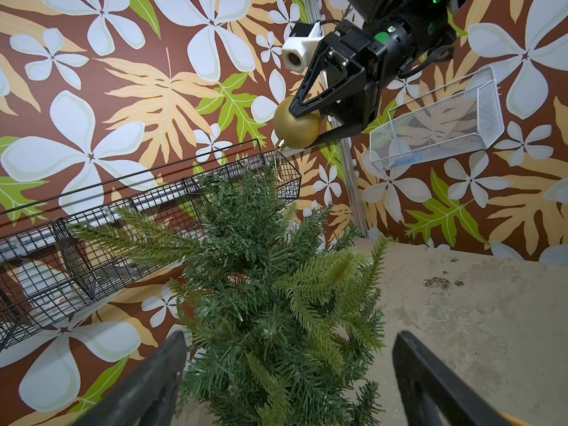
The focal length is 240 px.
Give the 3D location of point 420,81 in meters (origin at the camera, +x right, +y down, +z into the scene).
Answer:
(0.370, -0.332, 0.630)

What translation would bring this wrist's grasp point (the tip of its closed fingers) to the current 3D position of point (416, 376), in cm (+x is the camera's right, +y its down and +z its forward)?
(4.2, 0.2, -1.6)

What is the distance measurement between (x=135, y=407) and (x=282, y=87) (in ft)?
2.601

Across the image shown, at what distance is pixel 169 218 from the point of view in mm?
564

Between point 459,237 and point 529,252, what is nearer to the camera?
point 529,252

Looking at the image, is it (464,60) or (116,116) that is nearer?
(116,116)

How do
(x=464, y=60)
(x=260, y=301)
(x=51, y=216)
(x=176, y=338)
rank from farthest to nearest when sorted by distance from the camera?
(x=464, y=60) > (x=51, y=216) > (x=260, y=301) > (x=176, y=338)

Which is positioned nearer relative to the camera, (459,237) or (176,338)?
(176,338)

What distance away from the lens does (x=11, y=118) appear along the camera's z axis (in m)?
0.415

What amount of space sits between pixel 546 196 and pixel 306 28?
25.00 inches

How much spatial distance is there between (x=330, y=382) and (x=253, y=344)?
78 millimetres

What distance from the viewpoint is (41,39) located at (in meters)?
0.429

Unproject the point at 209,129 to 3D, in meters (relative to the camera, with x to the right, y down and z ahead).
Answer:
(-0.187, -0.199, 0.611)

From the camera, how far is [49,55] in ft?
1.432

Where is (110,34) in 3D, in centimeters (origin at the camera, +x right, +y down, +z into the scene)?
(-34.5, -33.4, 48.4)

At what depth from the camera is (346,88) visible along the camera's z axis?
0.237 metres

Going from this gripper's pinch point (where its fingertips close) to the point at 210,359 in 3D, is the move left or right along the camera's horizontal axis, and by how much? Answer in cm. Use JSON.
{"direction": "left", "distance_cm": 6.9}

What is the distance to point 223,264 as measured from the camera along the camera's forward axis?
263 millimetres

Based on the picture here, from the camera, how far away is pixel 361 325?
239 millimetres

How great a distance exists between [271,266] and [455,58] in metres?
0.650

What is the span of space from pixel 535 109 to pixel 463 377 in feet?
1.714

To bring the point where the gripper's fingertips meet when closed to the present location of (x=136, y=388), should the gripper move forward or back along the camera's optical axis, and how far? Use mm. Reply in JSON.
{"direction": "back", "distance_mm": 28}

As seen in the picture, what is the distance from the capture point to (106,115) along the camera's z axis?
0.488 m

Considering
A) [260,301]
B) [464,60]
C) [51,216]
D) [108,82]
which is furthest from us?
[464,60]

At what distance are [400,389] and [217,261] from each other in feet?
0.686

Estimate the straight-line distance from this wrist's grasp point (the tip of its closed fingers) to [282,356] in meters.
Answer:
0.172

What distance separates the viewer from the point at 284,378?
0.236 m
